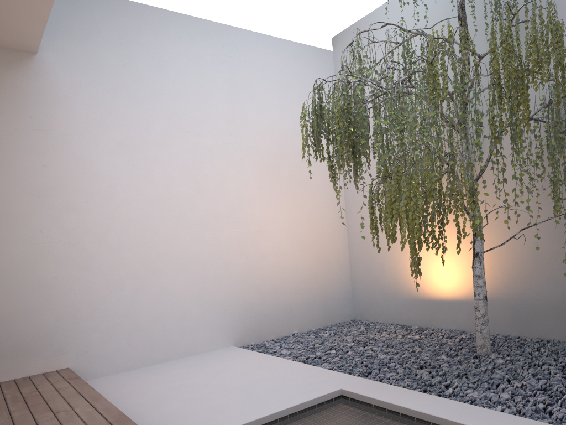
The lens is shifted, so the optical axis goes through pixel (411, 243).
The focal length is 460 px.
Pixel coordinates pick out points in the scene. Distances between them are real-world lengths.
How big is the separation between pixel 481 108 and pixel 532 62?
167 centimetres

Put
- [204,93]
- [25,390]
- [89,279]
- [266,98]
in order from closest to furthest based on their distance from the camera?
[25,390]
[89,279]
[204,93]
[266,98]

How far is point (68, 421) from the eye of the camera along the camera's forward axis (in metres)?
2.37

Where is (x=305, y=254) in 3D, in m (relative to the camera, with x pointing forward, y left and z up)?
(5.18, 1.21, -0.12)

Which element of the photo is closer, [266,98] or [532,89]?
[532,89]

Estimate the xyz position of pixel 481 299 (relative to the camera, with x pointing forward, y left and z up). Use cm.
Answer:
(348, -52, -42)

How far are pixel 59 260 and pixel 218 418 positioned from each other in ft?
7.15

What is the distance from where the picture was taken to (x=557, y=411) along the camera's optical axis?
90.9 inches

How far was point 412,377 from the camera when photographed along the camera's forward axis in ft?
10.2

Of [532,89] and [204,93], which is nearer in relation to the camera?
[532,89]

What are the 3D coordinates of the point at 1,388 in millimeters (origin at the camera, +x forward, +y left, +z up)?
(3208, 2829, -994)

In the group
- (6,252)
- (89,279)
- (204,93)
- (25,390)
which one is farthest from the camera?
(204,93)

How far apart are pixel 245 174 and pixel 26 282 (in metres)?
1.98

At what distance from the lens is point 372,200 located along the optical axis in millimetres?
2979

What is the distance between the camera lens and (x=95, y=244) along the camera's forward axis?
382 cm

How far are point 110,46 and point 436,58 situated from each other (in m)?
3.00

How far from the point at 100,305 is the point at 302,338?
1.76m

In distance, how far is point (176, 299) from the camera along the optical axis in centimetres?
423

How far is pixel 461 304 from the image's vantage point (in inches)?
172

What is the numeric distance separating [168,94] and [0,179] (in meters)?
1.45

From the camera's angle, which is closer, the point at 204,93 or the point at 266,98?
the point at 204,93

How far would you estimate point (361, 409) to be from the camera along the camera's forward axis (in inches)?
105

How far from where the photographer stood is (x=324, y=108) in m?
3.12
